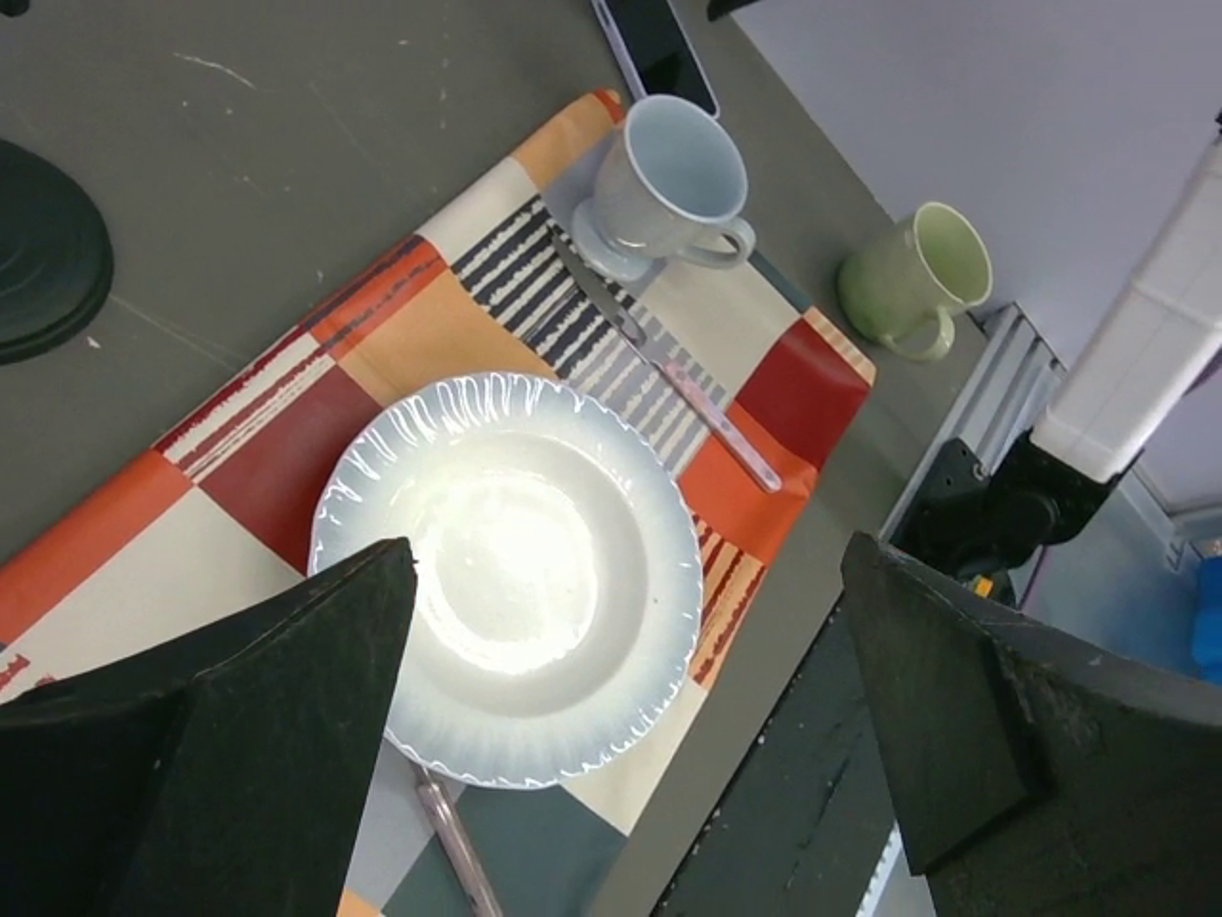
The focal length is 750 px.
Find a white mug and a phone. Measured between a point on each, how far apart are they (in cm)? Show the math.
White mug: pixel (673, 176), depth ≈ 47.7 cm
Phone: pixel (655, 56), depth ≈ 58.7 cm
Offset across the image ≈ 13.8 cm
Depth offset = 58.7 - 47.7 = 11.0 cm
Distance = √(offset across the image² + depth offset²) = √(13.8² + 11.0²) = 17.6 cm
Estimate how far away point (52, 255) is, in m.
0.334
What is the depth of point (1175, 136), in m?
0.591
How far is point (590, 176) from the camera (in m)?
0.518
